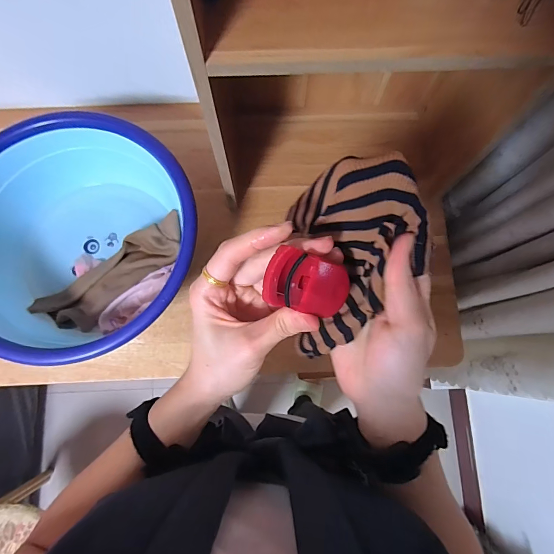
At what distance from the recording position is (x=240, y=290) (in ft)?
0.834

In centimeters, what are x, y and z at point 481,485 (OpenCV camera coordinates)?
(67.6, 69.0, 114.8)

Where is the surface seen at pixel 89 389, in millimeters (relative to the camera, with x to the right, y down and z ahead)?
(-750, 452, 1405)

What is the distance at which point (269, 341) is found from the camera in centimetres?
23.6

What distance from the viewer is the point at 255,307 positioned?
0.872ft

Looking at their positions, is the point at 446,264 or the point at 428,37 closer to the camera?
the point at 428,37

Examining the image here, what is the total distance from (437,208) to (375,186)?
0.538 metres

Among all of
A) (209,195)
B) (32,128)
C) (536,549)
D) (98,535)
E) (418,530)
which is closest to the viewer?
(98,535)

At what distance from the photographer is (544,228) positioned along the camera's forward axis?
1.684 ft

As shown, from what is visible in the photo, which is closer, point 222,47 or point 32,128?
point 222,47

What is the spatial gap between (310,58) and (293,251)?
0.260 metres

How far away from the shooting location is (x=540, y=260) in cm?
51.9

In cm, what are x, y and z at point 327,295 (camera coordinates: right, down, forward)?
(3.2, 1.2, 22.5)

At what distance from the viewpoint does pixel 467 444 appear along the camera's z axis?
1227mm

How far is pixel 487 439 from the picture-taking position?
111.5 cm

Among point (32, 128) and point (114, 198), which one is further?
point (114, 198)

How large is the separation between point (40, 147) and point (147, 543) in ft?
2.056

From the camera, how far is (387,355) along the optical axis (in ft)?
0.713

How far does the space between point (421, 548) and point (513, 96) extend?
0.533 metres

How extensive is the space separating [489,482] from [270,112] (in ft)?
4.132

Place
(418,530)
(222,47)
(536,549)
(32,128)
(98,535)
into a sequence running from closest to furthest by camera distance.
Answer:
(98,535) < (418,530) < (222,47) < (32,128) < (536,549)

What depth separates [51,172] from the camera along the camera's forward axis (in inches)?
24.82

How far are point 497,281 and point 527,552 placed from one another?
0.879 metres
